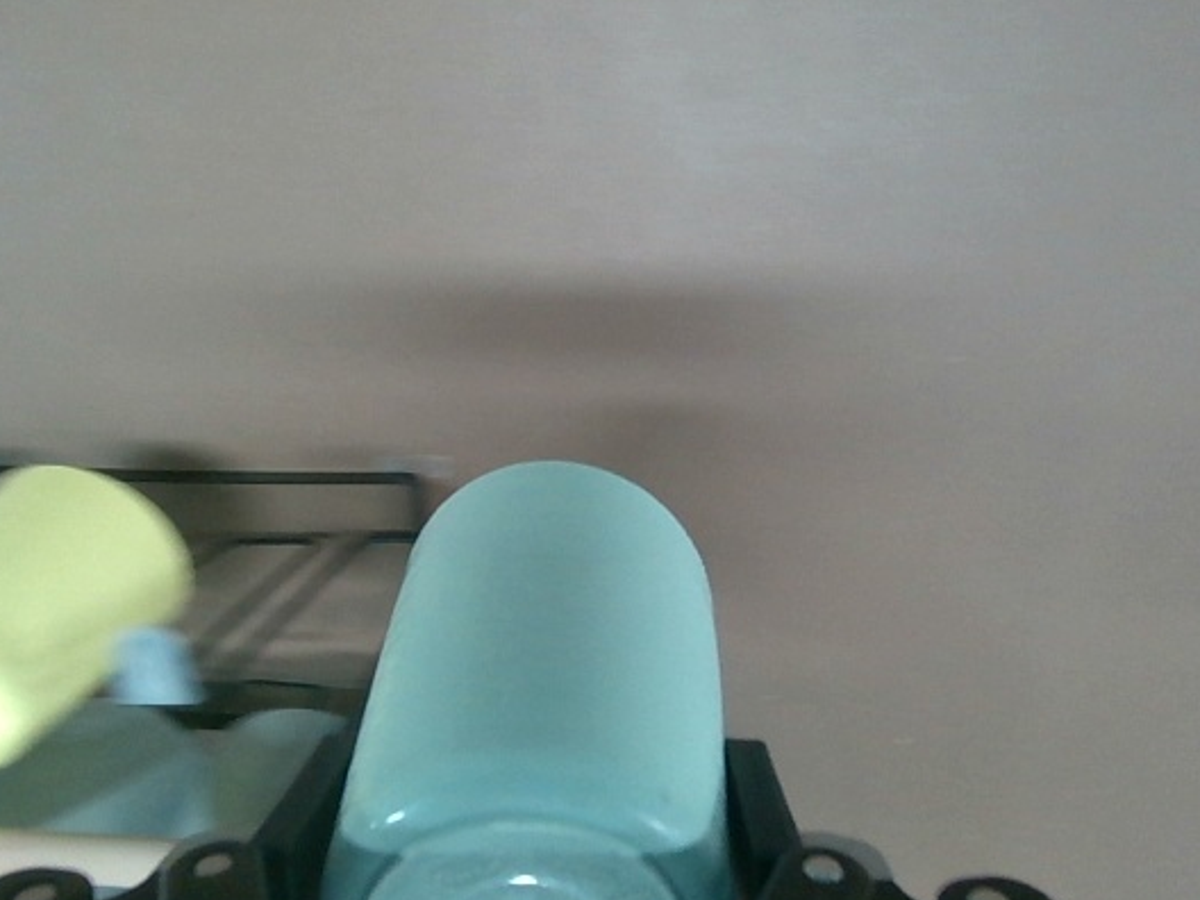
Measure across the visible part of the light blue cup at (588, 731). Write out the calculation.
Actual size ~ 6.0 cm
Endpoints: (362, 731), (721, 731)
Size in the image = 721 - 362 = 359 px
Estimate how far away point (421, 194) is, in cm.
35.9
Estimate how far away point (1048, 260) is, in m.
0.351
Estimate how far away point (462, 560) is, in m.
0.179
